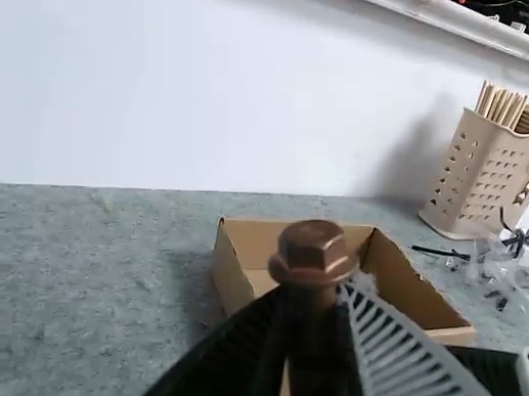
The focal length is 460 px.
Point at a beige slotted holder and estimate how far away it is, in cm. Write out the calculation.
Pixel: (491, 166)
Endpoints: (463, 239), (512, 130)
Span in the image = sqrt((512 - 463)^2 + (239 - 130)^2) = 120 px
Physical span: about 17.5 cm
Distance = focal length * physical span / span in the image = 460 * 17.5 / 120 = 67.1 cm
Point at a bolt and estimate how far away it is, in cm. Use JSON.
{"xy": [312, 252], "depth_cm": 11.0}
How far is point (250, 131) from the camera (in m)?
0.598
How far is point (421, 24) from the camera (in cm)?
61.8
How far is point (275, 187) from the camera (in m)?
0.656
